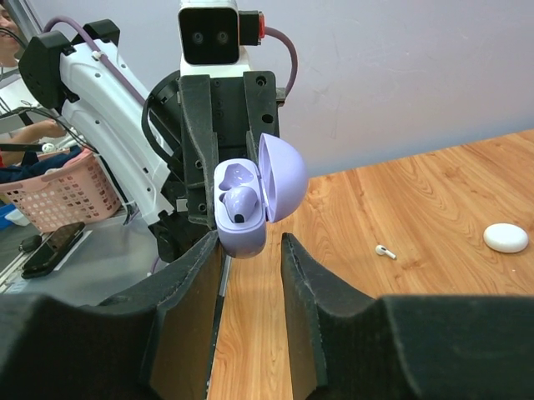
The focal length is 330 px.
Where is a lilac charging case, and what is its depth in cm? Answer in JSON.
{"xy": [279, 182], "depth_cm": 13.0}
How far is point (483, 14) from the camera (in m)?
0.604
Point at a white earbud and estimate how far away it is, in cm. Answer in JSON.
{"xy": [380, 250], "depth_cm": 48.9}
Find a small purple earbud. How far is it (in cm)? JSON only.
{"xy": [239, 200], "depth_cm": 13.4}
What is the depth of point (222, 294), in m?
0.513
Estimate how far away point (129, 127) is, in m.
0.373
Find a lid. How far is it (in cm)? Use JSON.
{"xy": [282, 167], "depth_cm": 13.3}
